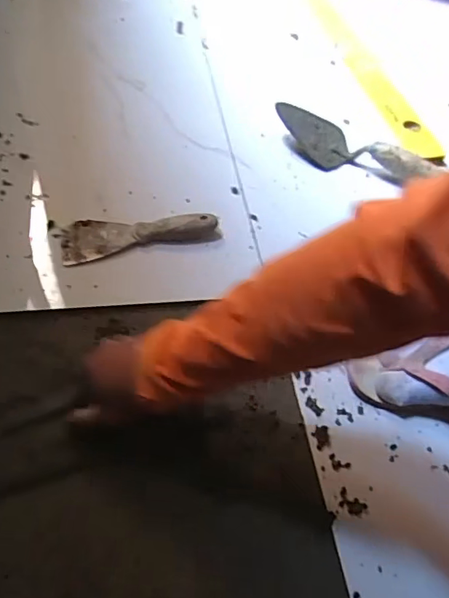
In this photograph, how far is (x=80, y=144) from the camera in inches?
28.65

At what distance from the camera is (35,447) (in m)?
0.458

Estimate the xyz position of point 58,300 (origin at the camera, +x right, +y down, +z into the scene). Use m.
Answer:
(-0.200, 0.003, 0.567)

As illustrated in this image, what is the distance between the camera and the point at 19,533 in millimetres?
406

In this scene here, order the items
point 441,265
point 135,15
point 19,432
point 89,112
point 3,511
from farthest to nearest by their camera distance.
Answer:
point 135,15 → point 89,112 → point 19,432 → point 3,511 → point 441,265

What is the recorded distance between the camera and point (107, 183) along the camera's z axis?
2.254 feet

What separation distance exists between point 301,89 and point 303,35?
0.094 meters

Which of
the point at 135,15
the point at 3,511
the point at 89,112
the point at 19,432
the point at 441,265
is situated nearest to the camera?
the point at 441,265

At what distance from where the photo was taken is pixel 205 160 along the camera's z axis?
2.455 ft

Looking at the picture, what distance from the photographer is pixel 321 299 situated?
33.0 centimetres

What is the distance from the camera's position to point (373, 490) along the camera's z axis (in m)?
0.492

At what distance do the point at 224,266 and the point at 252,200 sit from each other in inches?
5.23

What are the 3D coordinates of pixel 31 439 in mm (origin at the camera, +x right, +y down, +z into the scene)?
(-194, 141, 462)

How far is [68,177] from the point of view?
0.689 metres

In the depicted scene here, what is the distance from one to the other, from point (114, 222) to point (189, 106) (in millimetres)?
301

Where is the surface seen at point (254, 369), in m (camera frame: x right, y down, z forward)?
(0.022, 0.055, 0.383)

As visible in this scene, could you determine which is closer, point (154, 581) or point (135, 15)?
point (154, 581)

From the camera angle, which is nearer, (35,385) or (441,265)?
(441,265)

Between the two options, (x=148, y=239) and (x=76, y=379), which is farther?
(x=148, y=239)

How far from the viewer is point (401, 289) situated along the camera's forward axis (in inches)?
11.79

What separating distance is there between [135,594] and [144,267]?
1.208 ft

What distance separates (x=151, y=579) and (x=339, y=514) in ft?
0.623

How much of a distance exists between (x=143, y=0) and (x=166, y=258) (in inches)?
25.47
